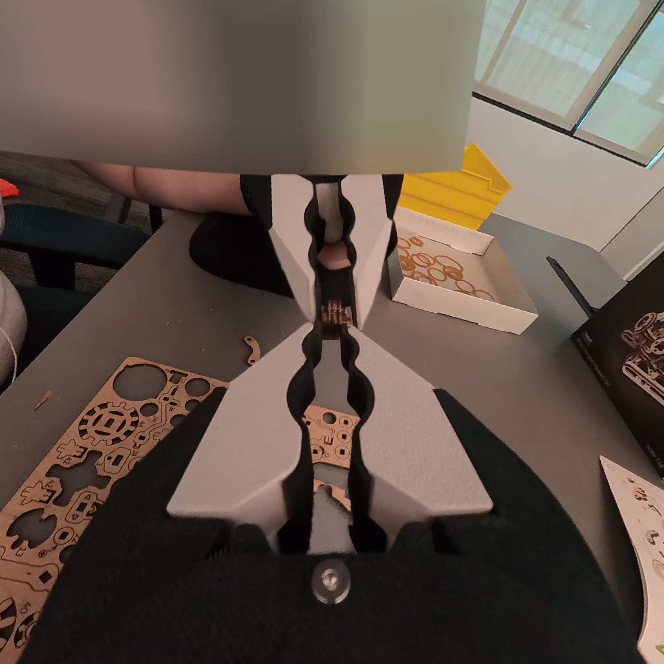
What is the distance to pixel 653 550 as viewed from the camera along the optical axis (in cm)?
22.0

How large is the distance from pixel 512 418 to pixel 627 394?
0.152 meters

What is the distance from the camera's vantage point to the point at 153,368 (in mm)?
233

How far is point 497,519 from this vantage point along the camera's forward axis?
60mm

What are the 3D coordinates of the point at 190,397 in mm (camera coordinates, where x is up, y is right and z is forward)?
(-45, -96, 222)

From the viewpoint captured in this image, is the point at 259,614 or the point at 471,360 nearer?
the point at 259,614

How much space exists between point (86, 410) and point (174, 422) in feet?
0.161

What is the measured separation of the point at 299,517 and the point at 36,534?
0.127m

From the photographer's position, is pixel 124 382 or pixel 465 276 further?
pixel 465 276

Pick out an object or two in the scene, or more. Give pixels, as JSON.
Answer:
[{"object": "large framed window", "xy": [605, 58]}]

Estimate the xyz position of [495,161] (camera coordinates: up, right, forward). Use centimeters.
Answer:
(132.9, 128.4, 265.3)

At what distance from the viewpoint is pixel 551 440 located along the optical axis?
0.287 meters

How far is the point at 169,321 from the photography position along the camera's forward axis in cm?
26.7

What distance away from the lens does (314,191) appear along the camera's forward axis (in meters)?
0.196

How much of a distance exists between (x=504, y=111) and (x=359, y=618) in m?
3.150

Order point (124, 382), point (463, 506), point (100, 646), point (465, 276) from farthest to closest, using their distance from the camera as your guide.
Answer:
point (465, 276)
point (124, 382)
point (463, 506)
point (100, 646)

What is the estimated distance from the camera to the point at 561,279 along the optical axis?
55.7 centimetres

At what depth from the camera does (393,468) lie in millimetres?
70
